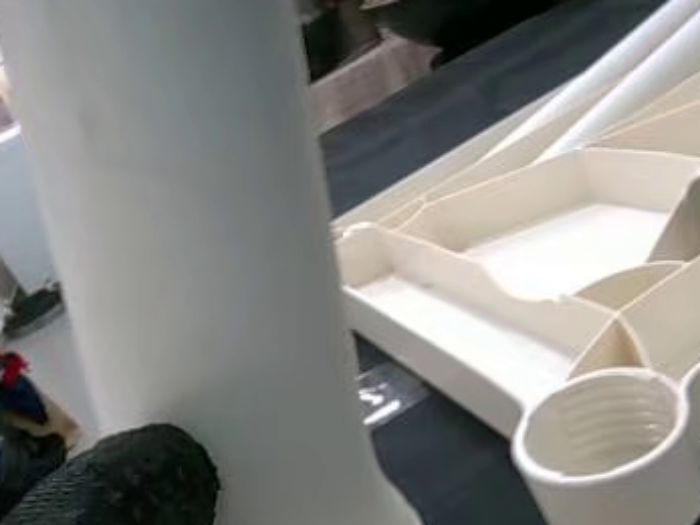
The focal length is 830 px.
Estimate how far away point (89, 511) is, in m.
0.074
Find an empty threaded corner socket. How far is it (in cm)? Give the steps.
Location: (598, 445)
Opposite edges: (537, 504), (688, 428)
Span in the image = √((688 - 537)² + (504 - 428)²) = 169 px
Physical span ≈ 4.7 cm
Depth = focal length × physical span / span in the image = 830 × 4.7 / 169 = 23.1 cm
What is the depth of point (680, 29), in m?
0.510
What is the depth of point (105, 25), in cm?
9.0
